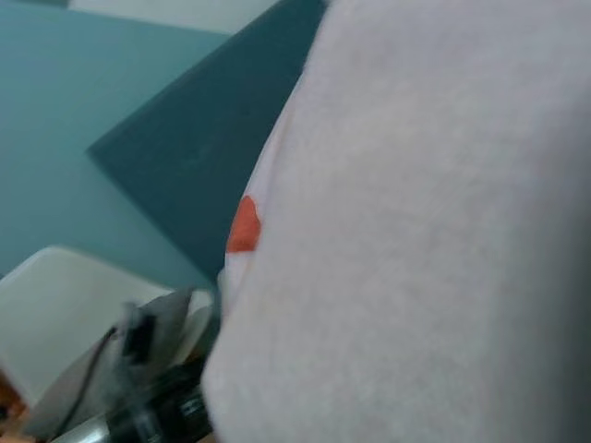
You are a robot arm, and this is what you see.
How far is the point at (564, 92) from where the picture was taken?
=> 7.8 centimetres
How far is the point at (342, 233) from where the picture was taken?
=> 9.2 centimetres
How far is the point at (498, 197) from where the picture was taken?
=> 7.7 centimetres
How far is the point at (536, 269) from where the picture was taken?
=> 7.3 centimetres
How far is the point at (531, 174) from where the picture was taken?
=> 7.6 centimetres
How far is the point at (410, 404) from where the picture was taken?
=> 7.9 centimetres
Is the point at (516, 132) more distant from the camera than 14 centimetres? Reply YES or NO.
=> NO
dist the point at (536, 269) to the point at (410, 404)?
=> 3.7 centimetres
